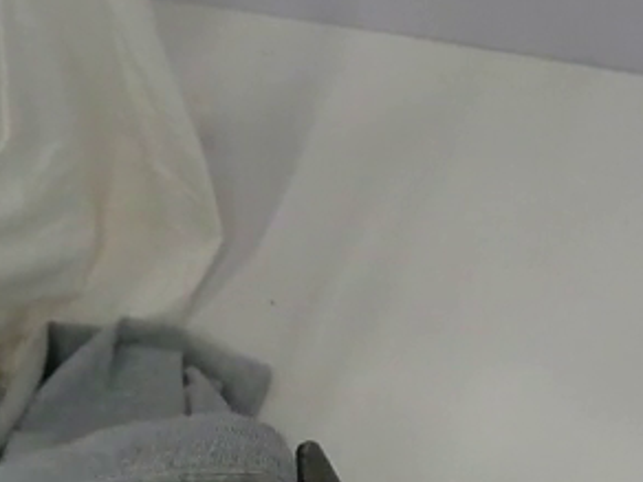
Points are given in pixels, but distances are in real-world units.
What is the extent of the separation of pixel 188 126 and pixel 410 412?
20.6 centimetres

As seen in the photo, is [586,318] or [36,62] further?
[586,318]

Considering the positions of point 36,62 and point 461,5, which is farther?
point 461,5

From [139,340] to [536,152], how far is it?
28.3 centimetres

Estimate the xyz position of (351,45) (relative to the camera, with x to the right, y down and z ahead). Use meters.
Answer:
(0.022, -0.144, 0.664)

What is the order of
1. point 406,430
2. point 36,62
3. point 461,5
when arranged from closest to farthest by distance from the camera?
point 36,62 → point 406,430 → point 461,5

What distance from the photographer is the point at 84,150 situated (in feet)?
1.637

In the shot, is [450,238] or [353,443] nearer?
[353,443]

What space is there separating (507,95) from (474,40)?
0.052 m

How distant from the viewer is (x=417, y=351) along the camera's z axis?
0.518 meters

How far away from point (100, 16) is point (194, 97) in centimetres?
23.1

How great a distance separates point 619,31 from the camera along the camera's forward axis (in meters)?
0.571

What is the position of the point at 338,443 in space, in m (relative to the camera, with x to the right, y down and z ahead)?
(0.010, 0.119, 0.496)

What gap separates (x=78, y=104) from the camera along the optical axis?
0.471m

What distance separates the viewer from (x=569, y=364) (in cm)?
49.4

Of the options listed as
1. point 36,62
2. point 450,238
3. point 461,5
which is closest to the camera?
point 36,62

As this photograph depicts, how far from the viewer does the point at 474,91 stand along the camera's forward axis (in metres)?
0.616

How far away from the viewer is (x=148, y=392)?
49.8 cm

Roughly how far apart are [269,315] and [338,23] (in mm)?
249

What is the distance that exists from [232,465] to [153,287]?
0.447 meters

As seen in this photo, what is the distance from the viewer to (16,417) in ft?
1.667

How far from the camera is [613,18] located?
0.565 metres

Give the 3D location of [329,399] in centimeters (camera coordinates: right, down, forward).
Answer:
(0.5, 9.6, 51.2)
